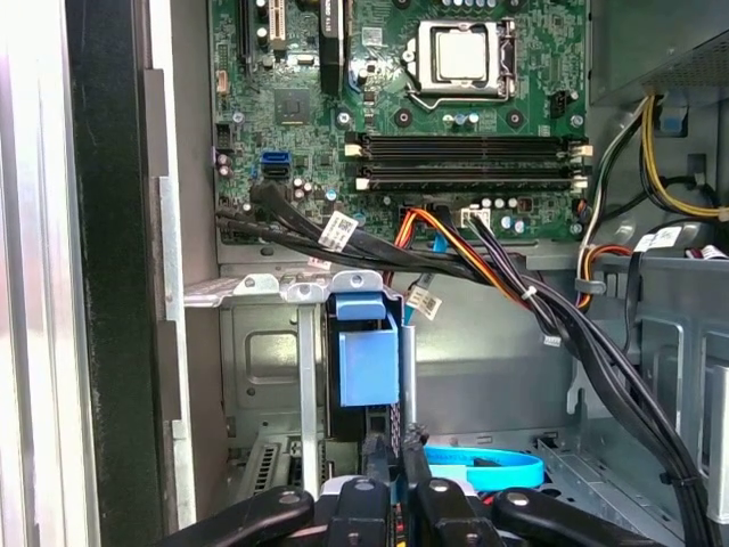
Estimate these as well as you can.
Between the spot at (x=486, y=193) and the spot at (x=21, y=188), which is at greater depth?
Options: the spot at (x=21, y=188) | the spot at (x=486, y=193)
Answer:
the spot at (x=486, y=193)
Order the spot at (x=694, y=141) and the spot at (x=697, y=71) by distance to the camera: which is closest?
Options: the spot at (x=694, y=141) | the spot at (x=697, y=71)
Answer:
the spot at (x=697, y=71)
At what distance from the camera does the drive cage at (x=275, y=377) appear?
Options: 24.3 inches | 12.2 inches
Answer:
12.2 inches
What is the depth value of the spot at (x=191, y=390)?
Options: 8.8 inches | 1.9 inches | 0.9 inches | 4.1 inches
Answer:
8.8 inches
